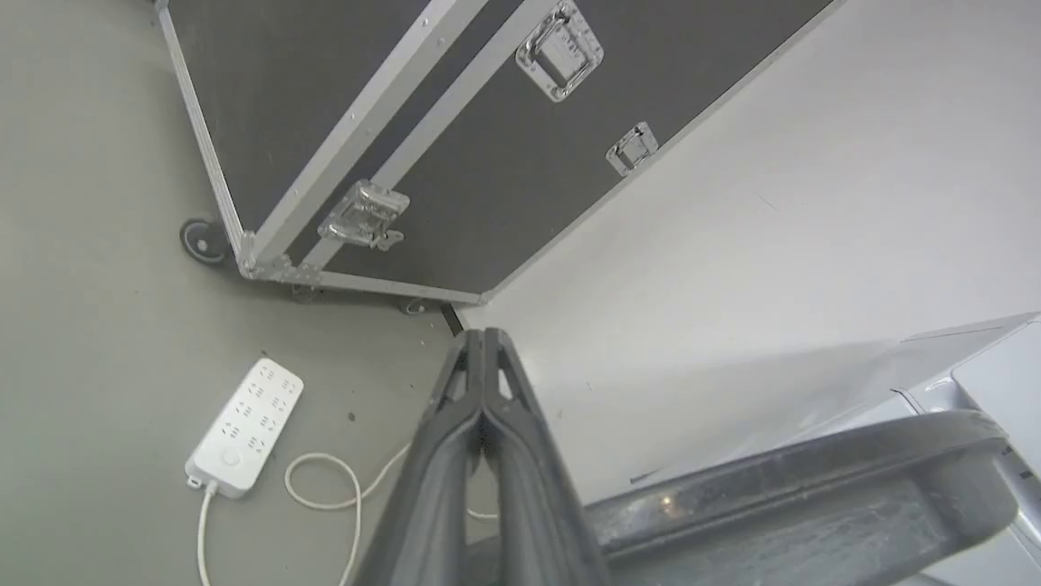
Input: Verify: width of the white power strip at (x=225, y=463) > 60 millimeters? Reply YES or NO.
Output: YES
